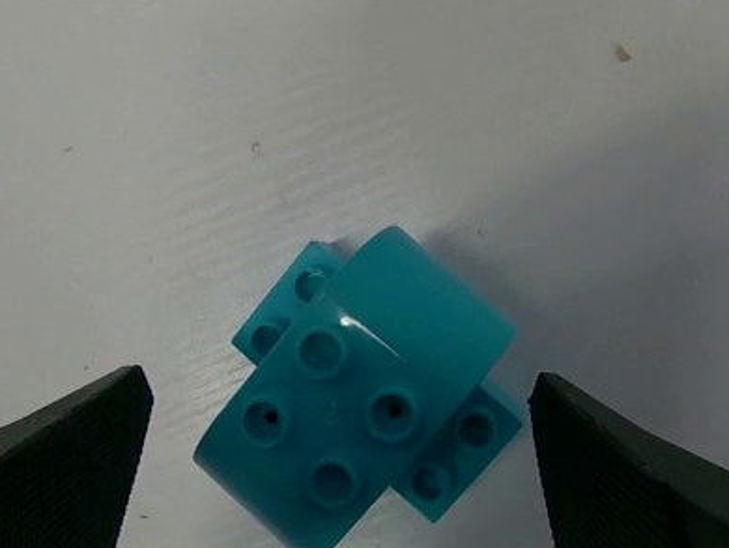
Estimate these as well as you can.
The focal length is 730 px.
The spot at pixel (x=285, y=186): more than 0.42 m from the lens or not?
no
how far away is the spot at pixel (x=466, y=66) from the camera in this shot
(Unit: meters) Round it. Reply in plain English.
The z-distance from the camera to the spot at pixel (x=466, y=66) is 0.18 m.
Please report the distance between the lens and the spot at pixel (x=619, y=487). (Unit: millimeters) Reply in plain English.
The depth of the spot at pixel (x=619, y=487) is 99 mm.
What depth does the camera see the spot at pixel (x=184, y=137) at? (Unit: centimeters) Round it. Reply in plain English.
The z-distance from the camera to the spot at pixel (x=184, y=137) is 19 cm.
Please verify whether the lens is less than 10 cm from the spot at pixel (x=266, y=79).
no
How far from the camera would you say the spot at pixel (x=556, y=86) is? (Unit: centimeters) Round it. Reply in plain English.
From where the picture was taken, the spot at pixel (x=556, y=86) is about 17 cm away.
